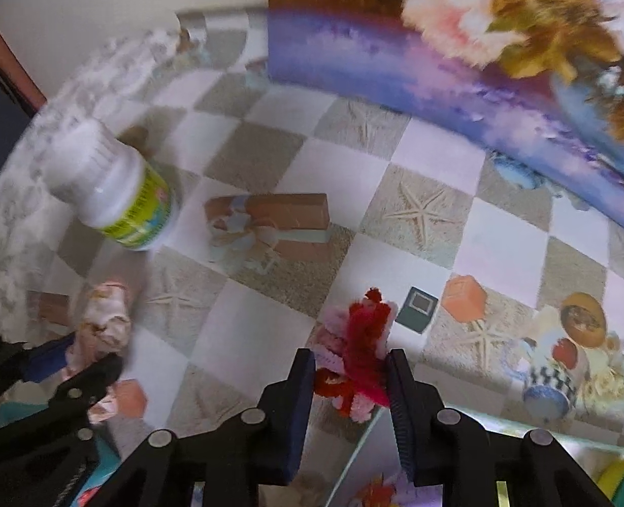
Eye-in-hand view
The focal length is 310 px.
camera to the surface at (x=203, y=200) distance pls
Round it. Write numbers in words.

twenty-three centimetres

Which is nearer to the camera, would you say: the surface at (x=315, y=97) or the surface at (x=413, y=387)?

the surface at (x=413, y=387)

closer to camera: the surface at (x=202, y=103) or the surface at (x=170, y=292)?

the surface at (x=170, y=292)

